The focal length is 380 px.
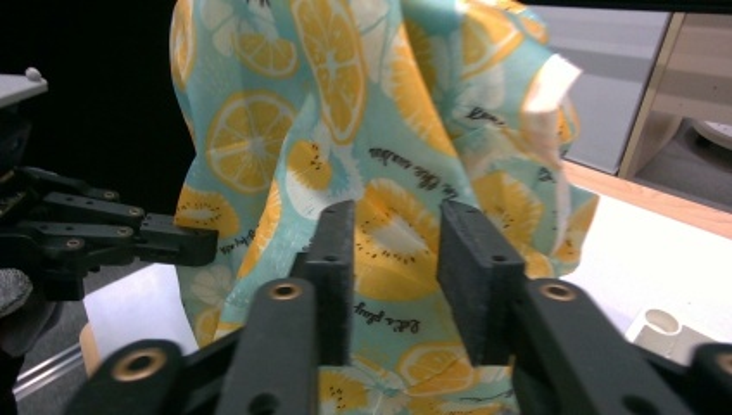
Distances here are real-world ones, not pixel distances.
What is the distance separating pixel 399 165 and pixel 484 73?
45mm

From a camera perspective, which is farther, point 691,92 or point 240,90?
point 691,92

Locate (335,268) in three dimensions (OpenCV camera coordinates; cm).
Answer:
(-0.6, 1.2, 7.4)

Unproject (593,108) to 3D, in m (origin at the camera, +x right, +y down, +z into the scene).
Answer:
(0.789, -0.343, 1.291)

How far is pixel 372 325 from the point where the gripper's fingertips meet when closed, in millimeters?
48

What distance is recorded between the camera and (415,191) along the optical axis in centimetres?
11.6

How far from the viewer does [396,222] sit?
0.443 ft

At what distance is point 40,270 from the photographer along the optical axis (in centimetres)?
17.0

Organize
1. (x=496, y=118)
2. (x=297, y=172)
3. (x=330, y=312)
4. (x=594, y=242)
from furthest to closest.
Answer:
(x=594, y=242) > (x=297, y=172) > (x=496, y=118) > (x=330, y=312)

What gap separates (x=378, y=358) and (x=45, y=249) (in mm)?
160

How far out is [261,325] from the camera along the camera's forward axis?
0.060 m

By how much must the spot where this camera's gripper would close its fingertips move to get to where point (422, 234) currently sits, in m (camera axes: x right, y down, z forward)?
(0.011, 0.003, 0.016)

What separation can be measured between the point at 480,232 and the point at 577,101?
1474mm

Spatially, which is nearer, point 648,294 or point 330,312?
point 330,312

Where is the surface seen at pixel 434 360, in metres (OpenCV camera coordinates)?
(0.026, 0.057, 0.139)

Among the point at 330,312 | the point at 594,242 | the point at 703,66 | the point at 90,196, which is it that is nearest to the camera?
the point at 330,312

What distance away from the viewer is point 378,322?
0.140m

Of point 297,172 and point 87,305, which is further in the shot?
point 87,305

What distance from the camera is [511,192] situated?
4.64 inches

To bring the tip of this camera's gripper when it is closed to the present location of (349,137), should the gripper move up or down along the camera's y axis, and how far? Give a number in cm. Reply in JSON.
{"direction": "up", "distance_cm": 3.2}

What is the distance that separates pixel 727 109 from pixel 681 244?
42.85 inches

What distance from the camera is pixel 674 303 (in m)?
0.304

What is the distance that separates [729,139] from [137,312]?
76.74 inches

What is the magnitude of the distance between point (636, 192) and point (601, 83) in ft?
3.284

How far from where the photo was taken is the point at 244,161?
0.189 meters

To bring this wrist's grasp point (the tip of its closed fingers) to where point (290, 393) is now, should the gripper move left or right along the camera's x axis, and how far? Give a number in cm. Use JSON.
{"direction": "left", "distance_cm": 1.8}

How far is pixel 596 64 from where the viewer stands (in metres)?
1.221
